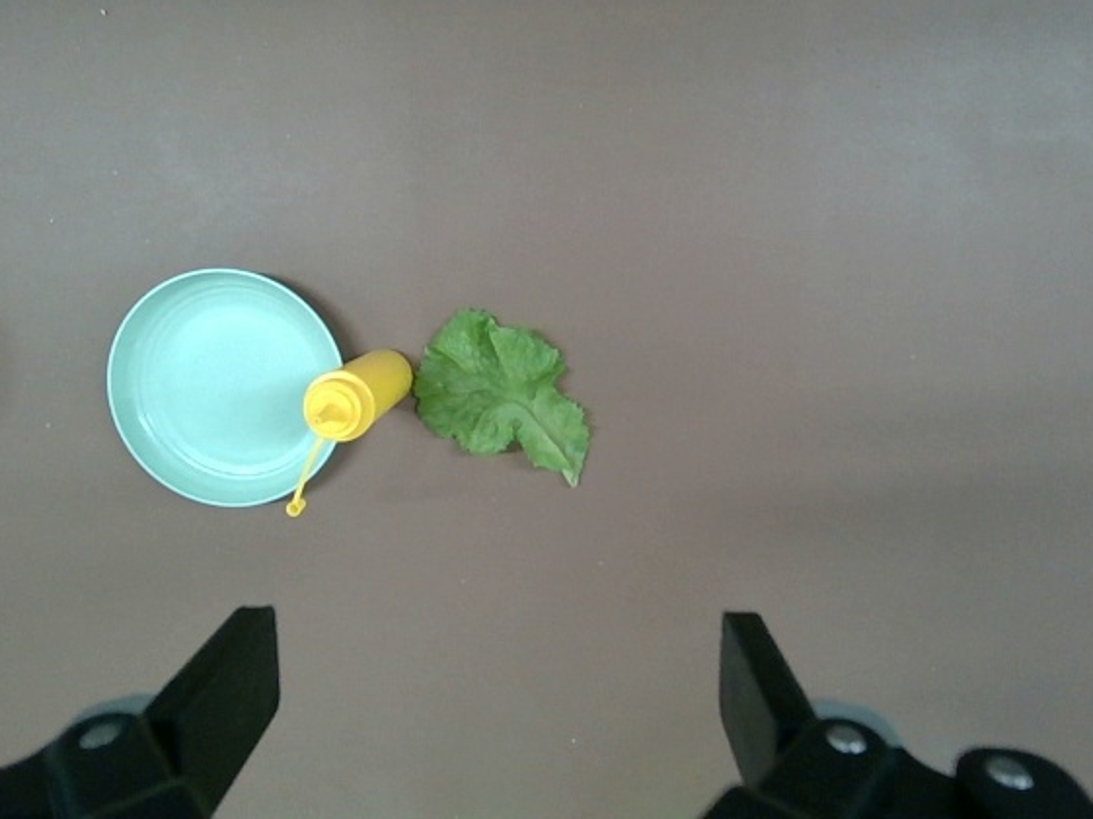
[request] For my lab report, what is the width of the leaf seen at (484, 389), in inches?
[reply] 5.6 in
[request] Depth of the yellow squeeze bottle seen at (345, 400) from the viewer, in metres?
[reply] 0.484 m
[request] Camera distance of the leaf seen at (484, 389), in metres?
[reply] 0.628 m
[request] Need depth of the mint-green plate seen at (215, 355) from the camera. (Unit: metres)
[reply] 0.631 m
